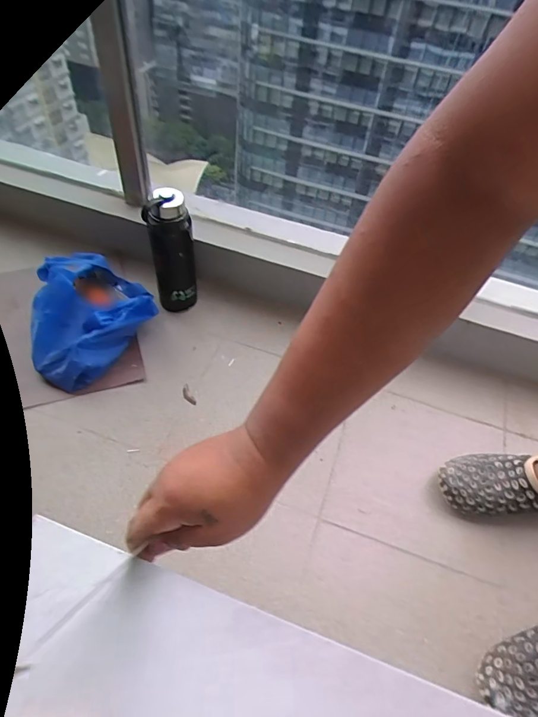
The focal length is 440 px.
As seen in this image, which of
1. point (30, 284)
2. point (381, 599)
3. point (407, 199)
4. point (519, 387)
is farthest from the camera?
point (30, 284)

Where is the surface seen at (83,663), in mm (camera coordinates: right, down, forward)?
(-119, 196, 282)

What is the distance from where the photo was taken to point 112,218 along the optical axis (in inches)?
41.07

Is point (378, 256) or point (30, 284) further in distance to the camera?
point (30, 284)

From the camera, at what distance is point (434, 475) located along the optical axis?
2.634 ft

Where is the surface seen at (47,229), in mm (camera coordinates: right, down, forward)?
(-562, -326, 1115)

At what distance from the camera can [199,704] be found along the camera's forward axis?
27.8 cm

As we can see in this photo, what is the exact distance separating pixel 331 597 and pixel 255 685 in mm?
421

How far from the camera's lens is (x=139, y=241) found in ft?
3.56

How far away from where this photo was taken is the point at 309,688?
0.29 metres

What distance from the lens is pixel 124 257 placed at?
1090 mm

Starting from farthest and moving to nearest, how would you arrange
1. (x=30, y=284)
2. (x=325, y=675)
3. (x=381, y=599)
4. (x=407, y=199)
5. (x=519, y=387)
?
1. (x=30, y=284)
2. (x=519, y=387)
3. (x=381, y=599)
4. (x=325, y=675)
5. (x=407, y=199)

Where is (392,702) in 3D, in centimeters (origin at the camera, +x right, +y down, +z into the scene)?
(8.0, 22.2, 28.4)

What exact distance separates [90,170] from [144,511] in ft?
3.35

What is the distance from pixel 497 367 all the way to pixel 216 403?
61.3cm

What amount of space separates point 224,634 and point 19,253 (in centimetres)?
107.0

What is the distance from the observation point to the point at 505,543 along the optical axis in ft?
2.44

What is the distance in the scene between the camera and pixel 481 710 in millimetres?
285

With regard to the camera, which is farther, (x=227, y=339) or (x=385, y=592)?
(x=227, y=339)

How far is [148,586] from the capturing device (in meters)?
0.31

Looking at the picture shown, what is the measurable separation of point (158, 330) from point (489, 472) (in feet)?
2.31

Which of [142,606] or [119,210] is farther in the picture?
[119,210]

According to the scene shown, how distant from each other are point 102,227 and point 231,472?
3.117 ft
